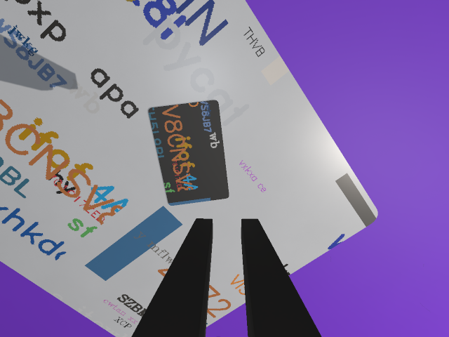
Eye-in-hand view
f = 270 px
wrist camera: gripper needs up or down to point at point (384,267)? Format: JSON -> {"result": "down"}
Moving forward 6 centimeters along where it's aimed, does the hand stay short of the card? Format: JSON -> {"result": true}
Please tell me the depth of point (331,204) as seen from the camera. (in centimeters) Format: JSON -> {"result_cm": 25}
